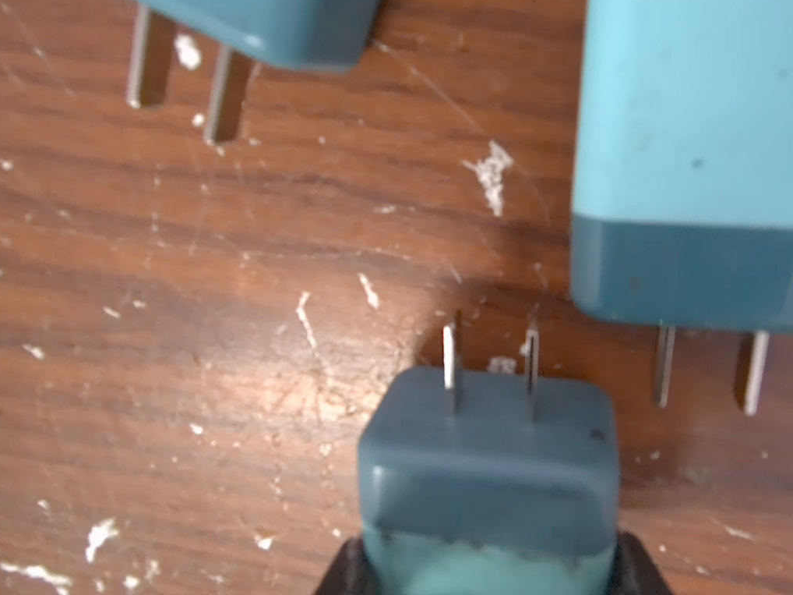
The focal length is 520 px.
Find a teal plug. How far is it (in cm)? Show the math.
Location: (488, 476)
Edge pixels: (359, 494), (615, 520)
Size in pixels = √((615 - 359)² + (520 - 494)²) = 257 px
Actual size ≈ 3.8 cm
Distance = focal length × actual size / size in pixels = 520 × 3.8 / 257 = 7.7 cm
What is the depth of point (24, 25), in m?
0.097
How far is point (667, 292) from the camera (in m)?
0.066
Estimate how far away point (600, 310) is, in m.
0.069
